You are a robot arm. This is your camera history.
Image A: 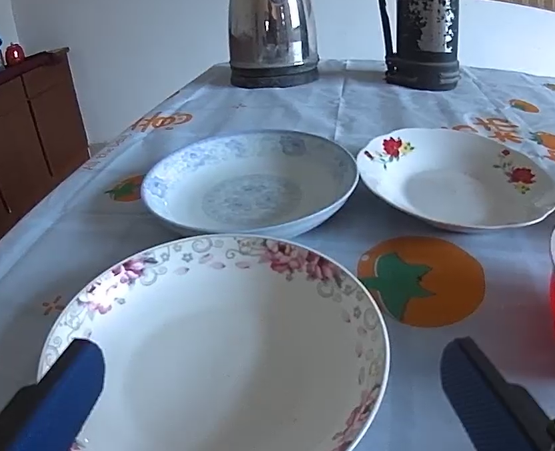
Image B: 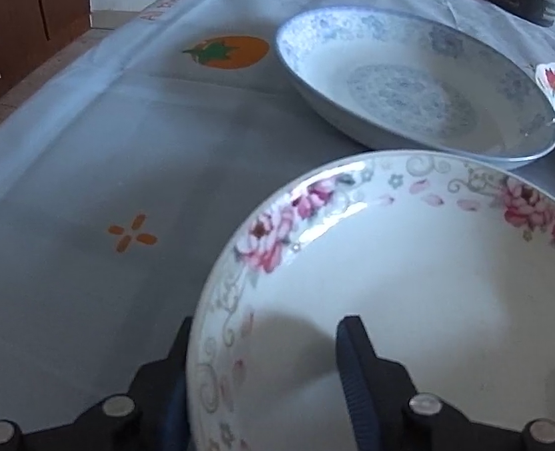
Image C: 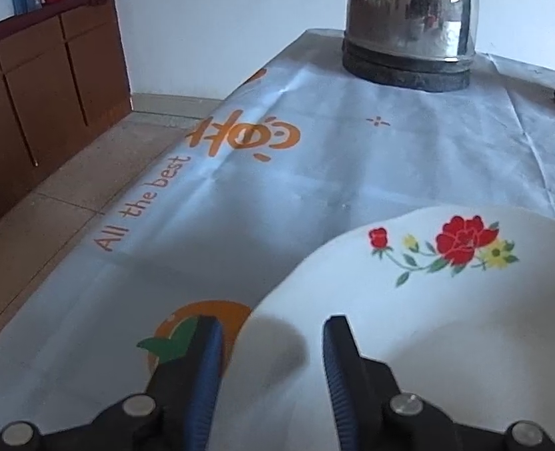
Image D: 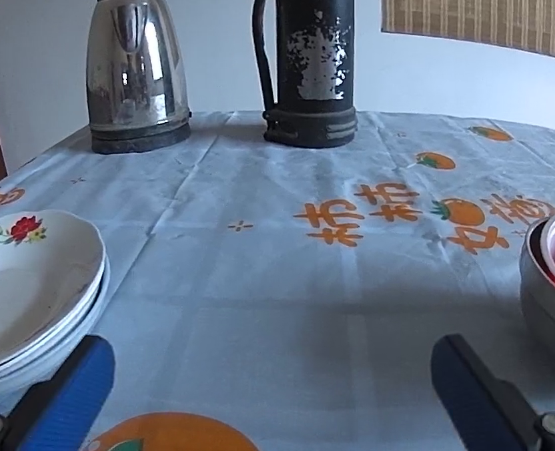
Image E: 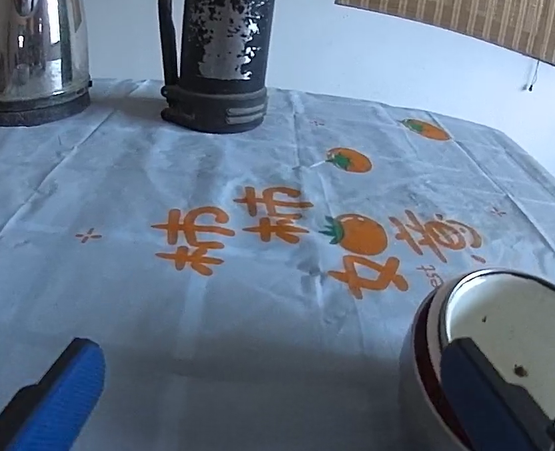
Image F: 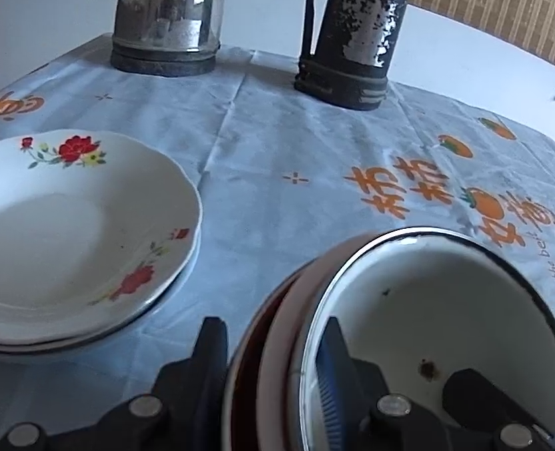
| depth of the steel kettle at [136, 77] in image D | 52 cm |
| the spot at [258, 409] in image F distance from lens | 8 cm |
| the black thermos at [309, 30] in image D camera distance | 47 cm |
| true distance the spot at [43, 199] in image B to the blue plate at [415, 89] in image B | 22 cm |
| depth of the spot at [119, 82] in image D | 52 cm |
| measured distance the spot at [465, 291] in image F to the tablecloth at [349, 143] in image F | 32 cm |
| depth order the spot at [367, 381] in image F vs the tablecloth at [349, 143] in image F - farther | The tablecloth at [349, 143] in image F |
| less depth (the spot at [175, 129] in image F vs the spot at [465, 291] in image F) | The spot at [465, 291] in image F |
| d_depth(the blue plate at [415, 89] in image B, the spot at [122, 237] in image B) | 9 cm |
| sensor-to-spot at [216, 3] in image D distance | 161 cm |
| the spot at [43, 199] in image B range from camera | 16 cm |
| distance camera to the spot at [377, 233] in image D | 34 cm |
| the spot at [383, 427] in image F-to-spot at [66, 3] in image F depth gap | 154 cm |
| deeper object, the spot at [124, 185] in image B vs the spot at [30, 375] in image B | The spot at [124, 185] in image B |
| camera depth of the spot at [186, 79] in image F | 51 cm |
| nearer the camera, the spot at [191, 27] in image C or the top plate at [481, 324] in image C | The top plate at [481, 324] in image C |
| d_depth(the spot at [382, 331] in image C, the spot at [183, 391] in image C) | 7 cm |
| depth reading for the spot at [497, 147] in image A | 36 cm |
